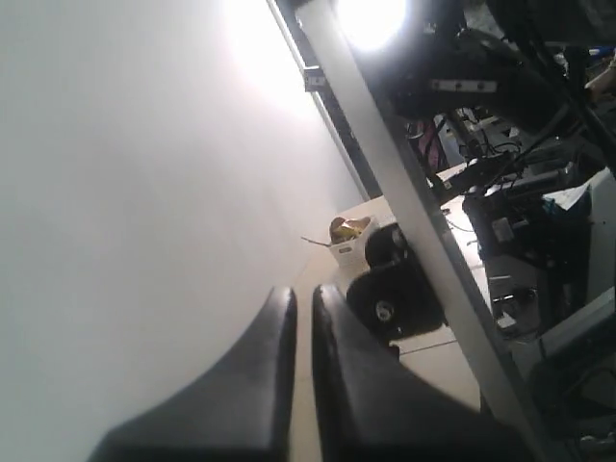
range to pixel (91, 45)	1.114 m
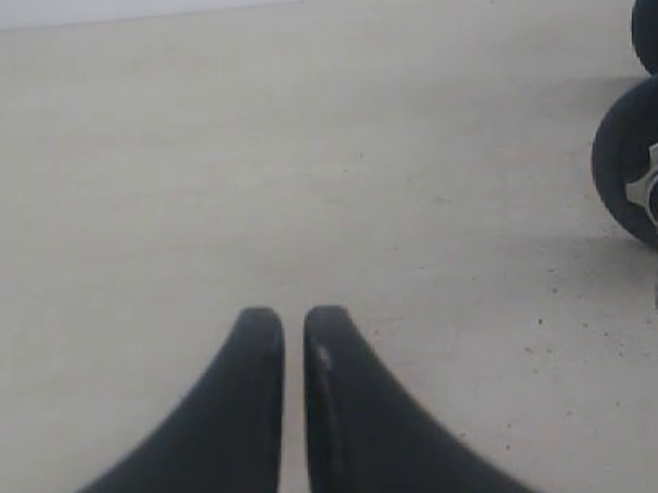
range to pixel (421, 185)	0.450 m
